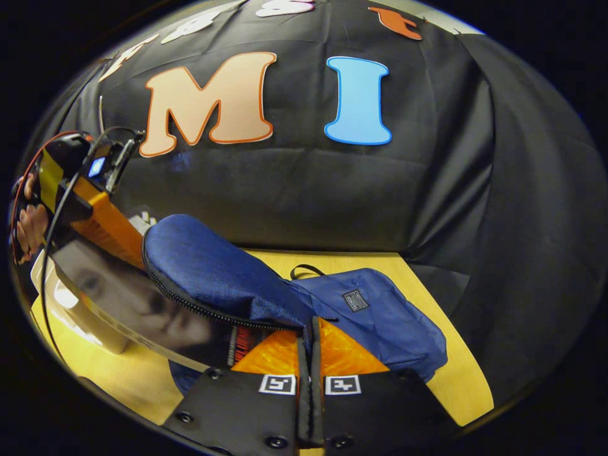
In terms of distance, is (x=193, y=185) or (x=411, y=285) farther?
(x=193, y=185)

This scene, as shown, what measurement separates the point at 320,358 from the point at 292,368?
0.016 metres

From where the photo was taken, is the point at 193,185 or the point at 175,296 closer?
the point at 175,296

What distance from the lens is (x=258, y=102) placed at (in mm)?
381

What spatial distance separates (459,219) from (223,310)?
66.7 cm

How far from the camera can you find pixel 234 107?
380 mm

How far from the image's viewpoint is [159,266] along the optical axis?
0.332 feet

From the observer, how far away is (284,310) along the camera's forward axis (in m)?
0.112

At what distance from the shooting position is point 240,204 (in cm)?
49.5

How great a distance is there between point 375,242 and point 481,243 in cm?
42.7

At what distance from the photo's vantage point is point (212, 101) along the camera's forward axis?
0.361 m

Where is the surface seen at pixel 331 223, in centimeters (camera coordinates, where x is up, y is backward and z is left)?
(1.2, -51.8, -7.1)

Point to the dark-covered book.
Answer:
[141, 307]

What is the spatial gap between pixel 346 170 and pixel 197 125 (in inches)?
15.40

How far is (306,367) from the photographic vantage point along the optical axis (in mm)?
74

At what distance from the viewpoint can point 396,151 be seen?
433 millimetres

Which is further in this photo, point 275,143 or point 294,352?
point 275,143

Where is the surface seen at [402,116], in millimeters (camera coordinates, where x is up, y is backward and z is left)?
(322, -394, -242)
